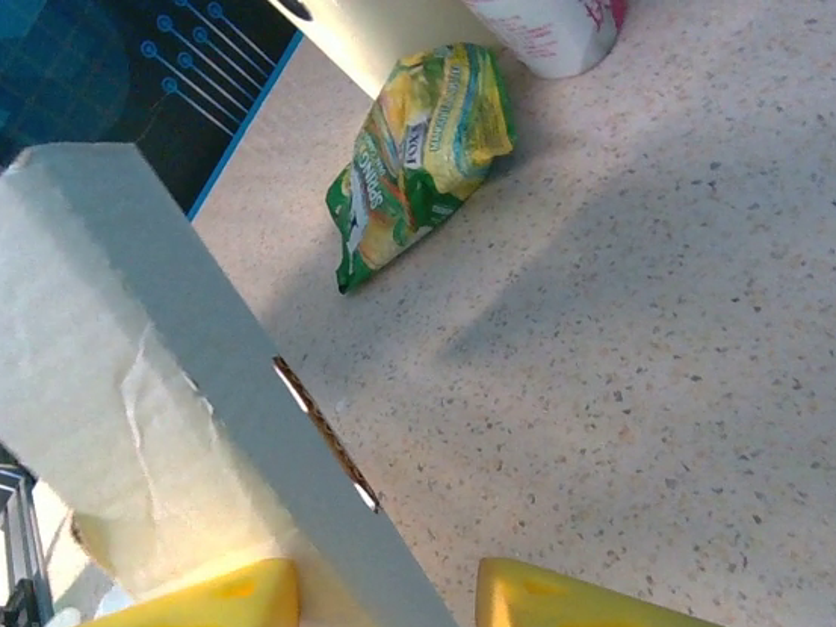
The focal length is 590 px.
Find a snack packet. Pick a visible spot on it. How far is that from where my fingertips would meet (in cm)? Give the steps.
Where the fingertips would meet: pixel (386, 588), depth ≈ 9.3 cm
Snack packet: pixel (437, 127), depth ≈ 31.2 cm
Forward = object depth − fingertip depth = 31.2 − 9.3 = 21.9 cm
Right of the fingertips ≈ 3.1 cm
Down from the fingertips ≈ -16.2 cm
Straight-line distance = √(forward² + right² + down²) = √(21.9² + 3.1² + (-16.2)²) = 27.4 cm
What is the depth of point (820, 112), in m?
0.220
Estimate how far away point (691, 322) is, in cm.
21.9
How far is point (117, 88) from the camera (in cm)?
69.4
